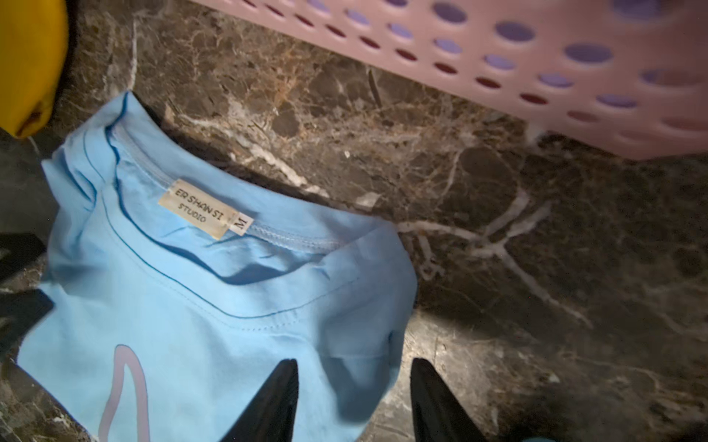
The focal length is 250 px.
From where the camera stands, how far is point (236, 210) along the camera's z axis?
0.437 feet

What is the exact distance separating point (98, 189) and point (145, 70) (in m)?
0.08

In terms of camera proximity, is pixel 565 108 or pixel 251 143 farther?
pixel 251 143

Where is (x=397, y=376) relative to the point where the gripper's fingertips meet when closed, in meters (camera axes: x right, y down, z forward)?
(0.023, 0.019, 0.028)

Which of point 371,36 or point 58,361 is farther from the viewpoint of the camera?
point 58,361

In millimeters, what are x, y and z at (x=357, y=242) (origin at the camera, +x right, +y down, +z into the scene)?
(3, 7, 116)

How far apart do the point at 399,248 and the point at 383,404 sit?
82 mm

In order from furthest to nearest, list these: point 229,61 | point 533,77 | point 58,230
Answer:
point 58,230
point 229,61
point 533,77

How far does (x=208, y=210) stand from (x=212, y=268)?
1.15 inches

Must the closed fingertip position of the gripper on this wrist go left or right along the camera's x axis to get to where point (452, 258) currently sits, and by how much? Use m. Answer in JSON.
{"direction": "right", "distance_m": 0.046}

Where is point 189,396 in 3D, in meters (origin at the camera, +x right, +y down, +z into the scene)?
(-0.098, 0.096, 0.150)

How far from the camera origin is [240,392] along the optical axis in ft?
0.45

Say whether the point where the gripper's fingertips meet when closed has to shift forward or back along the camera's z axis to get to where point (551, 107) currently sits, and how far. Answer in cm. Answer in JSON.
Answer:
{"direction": "back", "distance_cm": 2.0}

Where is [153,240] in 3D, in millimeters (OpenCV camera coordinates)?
(-114, 8, 143)

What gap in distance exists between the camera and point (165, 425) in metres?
0.16

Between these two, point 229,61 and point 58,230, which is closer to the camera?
point 229,61

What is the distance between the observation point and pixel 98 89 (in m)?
0.18

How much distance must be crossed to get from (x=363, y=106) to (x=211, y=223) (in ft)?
0.32

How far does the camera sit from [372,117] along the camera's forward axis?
11.9 cm

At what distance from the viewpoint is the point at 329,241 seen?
123 mm

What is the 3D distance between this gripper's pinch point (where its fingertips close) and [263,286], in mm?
57

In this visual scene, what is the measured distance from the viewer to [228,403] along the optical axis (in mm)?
139

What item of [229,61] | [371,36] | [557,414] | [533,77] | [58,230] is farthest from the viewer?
[58,230]

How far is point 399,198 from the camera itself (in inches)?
4.68

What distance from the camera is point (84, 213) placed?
0.16 metres

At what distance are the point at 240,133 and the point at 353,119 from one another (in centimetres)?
6.8

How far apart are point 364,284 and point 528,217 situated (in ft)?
0.24
